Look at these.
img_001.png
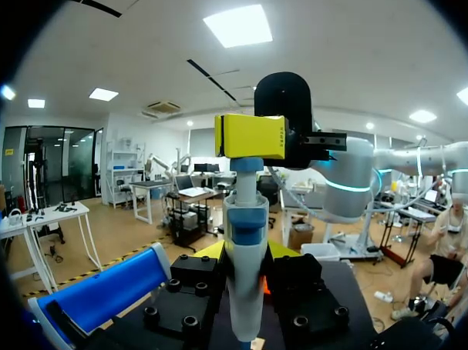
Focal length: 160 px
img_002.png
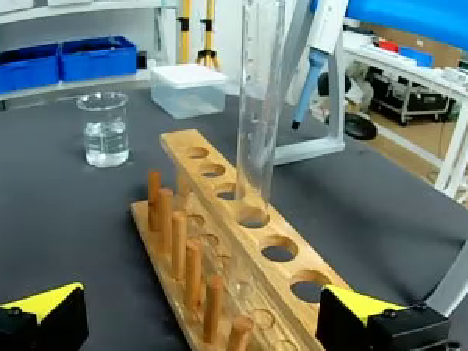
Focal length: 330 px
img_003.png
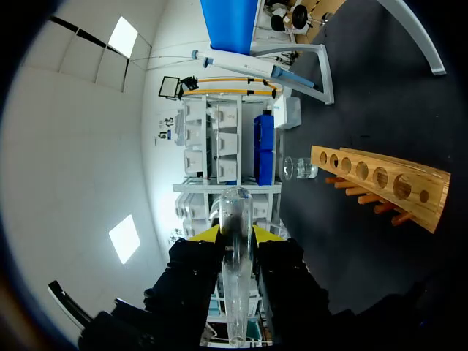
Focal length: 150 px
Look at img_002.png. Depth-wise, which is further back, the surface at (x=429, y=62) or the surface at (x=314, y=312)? surface at (x=429, y=62)
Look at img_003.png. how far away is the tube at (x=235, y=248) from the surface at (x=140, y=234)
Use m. 2.88
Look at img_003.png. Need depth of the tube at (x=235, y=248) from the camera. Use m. 0.12
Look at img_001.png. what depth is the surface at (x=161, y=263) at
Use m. 0.25
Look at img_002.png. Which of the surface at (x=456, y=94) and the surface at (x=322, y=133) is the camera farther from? surface at (x=456, y=94)
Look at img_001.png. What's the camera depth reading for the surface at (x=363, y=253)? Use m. 1.49
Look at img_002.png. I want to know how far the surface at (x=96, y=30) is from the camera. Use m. 1.98
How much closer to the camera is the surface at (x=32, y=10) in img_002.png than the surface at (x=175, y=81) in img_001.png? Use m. 1.16
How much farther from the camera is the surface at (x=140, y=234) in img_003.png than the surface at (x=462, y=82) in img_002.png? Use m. 0.77
